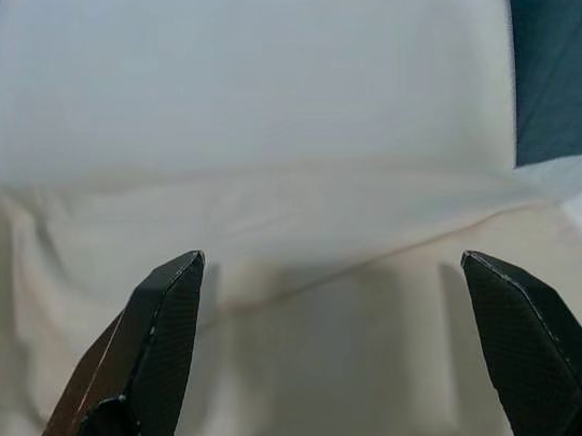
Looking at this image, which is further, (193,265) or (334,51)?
(334,51)

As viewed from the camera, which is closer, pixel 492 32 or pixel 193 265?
pixel 193 265

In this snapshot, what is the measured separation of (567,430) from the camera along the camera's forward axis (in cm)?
7.2

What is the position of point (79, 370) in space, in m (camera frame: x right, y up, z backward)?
(-0.035, -0.025, -0.073)

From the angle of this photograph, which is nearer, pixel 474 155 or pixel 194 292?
pixel 194 292

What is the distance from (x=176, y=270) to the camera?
0.099m

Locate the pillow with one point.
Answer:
(329, 387)

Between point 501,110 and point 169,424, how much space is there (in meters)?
0.187

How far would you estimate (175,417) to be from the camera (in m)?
0.086

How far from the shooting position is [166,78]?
0.217 meters

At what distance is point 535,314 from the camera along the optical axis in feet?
0.271

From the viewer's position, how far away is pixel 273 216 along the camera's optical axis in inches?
7.76

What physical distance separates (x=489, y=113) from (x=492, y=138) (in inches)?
0.45

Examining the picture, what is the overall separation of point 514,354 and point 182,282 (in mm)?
70

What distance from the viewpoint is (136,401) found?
0.233ft

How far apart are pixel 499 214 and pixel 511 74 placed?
0.066 metres

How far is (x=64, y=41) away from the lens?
216 millimetres

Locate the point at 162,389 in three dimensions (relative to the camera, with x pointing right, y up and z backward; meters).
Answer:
(-0.023, -0.031, -0.081)
